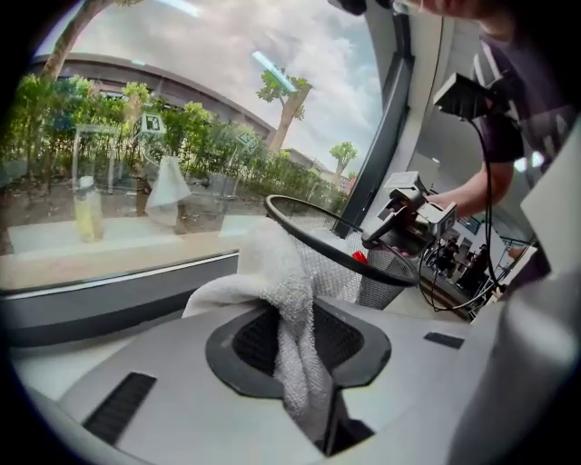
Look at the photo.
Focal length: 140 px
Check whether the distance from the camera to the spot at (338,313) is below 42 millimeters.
no

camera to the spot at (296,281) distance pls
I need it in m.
0.084 meters

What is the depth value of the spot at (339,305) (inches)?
3.1 inches

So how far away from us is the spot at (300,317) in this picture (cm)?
8.0 centimeters

